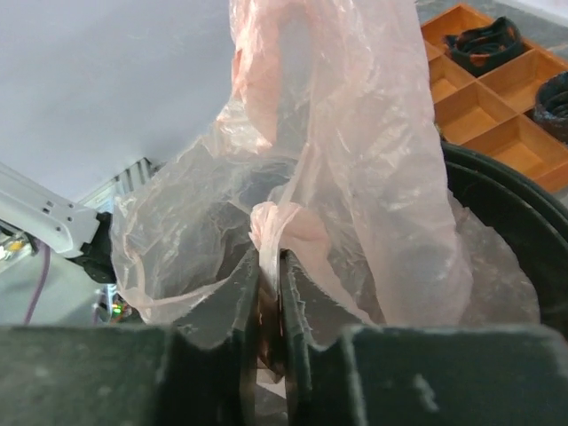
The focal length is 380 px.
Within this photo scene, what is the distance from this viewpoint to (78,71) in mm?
673

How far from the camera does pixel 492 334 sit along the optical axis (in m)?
0.033

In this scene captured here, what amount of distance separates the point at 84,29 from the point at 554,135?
2.308ft

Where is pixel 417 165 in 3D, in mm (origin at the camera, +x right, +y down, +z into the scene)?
(52, -18, 150)

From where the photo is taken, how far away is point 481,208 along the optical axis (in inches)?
8.54

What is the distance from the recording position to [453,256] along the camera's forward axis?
158mm

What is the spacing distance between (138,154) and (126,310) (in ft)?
1.210

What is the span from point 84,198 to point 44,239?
1.286 ft

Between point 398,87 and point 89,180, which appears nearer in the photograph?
point 398,87

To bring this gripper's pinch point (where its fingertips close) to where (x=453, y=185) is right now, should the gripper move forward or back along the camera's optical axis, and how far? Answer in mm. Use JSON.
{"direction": "forward", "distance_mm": 75}

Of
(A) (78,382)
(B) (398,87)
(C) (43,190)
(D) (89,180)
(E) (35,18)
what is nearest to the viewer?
(A) (78,382)

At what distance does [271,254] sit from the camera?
0.419 feet

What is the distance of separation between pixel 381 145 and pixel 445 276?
0.201ft

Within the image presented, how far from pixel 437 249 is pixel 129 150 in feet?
2.553

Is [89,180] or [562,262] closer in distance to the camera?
[562,262]

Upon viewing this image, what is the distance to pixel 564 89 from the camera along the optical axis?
0.452 metres

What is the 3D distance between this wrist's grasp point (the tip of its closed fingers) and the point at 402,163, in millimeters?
63

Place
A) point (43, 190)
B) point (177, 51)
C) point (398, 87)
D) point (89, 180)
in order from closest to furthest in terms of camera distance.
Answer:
point (398, 87), point (43, 190), point (177, 51), point (89, 180)

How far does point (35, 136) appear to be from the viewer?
716mm

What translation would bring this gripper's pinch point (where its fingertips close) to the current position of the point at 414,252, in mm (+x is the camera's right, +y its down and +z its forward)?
(59, -1, 10)

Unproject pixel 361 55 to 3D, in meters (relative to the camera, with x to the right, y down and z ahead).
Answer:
(0.029, -0.059, 0.145)

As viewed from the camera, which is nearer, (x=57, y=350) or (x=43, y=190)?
(x=57, y=350)

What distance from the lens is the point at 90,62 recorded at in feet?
2.201

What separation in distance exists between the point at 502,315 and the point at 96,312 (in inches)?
24.28

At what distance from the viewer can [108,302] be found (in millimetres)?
632

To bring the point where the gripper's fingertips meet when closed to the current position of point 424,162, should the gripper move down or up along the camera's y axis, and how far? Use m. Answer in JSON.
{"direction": "up", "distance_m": 0.037}

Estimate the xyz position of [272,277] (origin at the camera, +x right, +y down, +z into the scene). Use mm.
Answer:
(-4, 20, 120)
